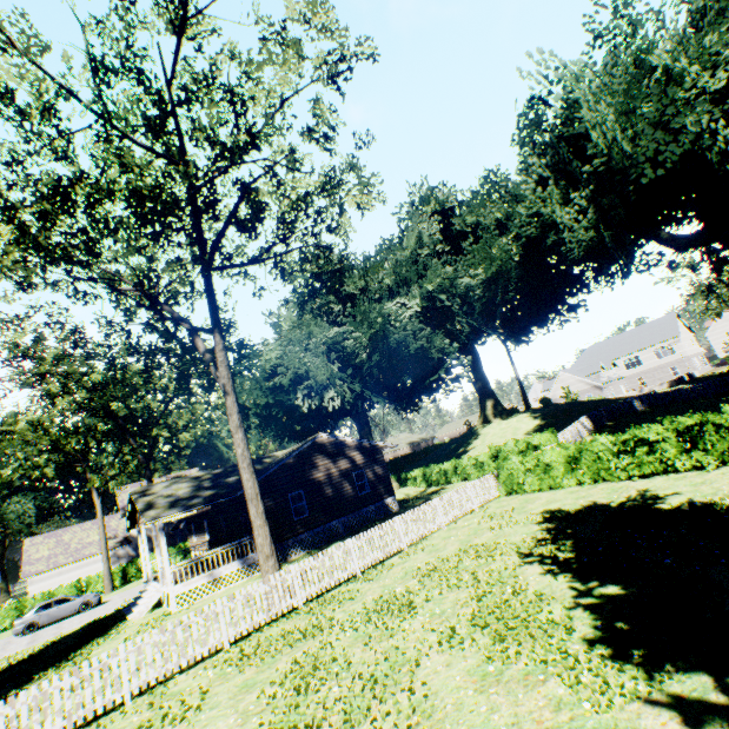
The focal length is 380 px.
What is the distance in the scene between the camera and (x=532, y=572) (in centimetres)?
980

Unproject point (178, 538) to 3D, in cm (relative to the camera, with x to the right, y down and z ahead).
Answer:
(-2454, 2298, 5022)

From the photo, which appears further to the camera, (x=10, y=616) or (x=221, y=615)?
(x=10, y=616)

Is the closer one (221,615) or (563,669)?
(563,669)

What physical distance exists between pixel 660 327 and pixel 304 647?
78334 mm

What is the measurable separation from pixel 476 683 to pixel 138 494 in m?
22.4

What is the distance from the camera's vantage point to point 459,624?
8.29m

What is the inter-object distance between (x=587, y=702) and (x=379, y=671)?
3.96m

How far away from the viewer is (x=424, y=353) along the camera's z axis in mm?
33276

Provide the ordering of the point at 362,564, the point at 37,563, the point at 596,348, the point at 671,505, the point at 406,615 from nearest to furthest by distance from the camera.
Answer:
1. the point at 406,615
2. the point at 671,505
3. the point at 362,564
4. the point at 37,563
5. the point at 596,348

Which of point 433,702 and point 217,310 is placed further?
point 217,310

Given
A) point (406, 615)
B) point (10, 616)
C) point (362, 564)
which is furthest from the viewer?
point (10, 616)

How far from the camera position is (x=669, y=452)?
14421mm

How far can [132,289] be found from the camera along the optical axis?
60.5 feet

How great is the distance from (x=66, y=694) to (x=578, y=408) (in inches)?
1674

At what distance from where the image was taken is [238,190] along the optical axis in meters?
15.6

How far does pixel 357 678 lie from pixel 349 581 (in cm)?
699

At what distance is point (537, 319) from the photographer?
3950 centimetres

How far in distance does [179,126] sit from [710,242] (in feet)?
98.2

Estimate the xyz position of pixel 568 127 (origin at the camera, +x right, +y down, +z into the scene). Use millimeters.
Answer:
(13017, -15125, 23779)

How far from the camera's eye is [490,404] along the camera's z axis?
152 feet

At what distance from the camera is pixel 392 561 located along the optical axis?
49.5ft

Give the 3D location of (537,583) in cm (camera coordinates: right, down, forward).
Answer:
(417, 527, 913)
